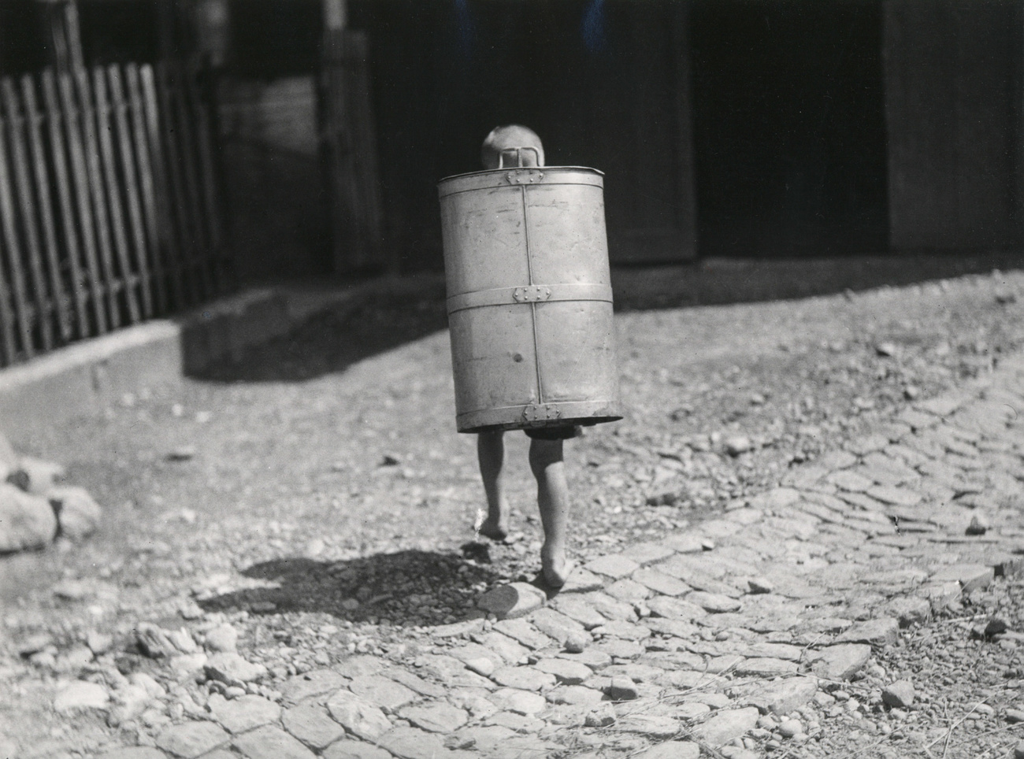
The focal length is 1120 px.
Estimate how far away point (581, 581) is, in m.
3.998
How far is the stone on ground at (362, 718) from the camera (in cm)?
318.4
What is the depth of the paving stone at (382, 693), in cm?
333.0
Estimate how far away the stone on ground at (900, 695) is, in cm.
311.3
